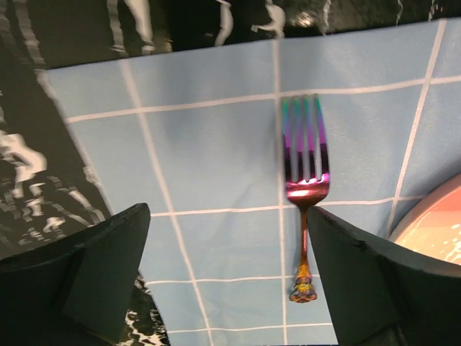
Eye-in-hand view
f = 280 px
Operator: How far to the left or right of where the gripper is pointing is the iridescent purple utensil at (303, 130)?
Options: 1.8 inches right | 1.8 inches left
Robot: 1.8 inches right
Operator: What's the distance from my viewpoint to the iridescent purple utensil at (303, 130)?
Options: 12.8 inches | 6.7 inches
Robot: 6.7 inches
